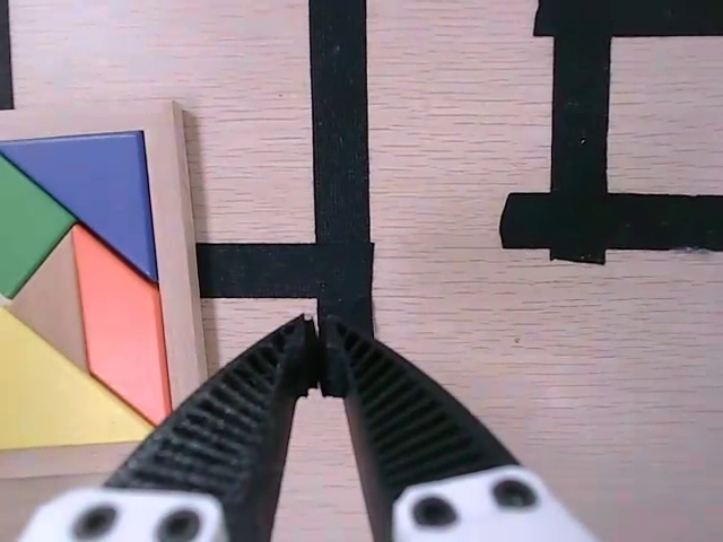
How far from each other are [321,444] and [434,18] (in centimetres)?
14.9

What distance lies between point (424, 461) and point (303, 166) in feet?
0.368

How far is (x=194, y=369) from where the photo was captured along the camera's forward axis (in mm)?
171

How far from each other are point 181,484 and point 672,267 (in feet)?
0.543

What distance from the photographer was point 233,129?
17.2 cm

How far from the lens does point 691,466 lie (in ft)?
0.581

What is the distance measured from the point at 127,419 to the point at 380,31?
0.503ft

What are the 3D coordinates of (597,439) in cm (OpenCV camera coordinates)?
(8.3, 6.0, 17.7)

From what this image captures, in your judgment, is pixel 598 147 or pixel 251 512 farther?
pixel 598 147

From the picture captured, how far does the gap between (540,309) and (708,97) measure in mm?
88

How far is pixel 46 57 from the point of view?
0.562 feet

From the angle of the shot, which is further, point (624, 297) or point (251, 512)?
point (624, 297)

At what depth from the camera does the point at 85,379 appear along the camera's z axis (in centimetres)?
17.1

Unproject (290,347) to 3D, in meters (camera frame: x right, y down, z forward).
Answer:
(-0.015, 0.019, 0.117)

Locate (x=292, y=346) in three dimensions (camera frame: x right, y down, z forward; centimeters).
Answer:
(-1.4, 1.9, 11.7)

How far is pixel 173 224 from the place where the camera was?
6.59 inches

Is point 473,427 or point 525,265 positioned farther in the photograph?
point 525,265

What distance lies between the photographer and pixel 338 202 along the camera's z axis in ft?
0.568

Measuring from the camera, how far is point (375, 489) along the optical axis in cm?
8.5

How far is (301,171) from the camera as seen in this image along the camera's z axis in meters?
0.173
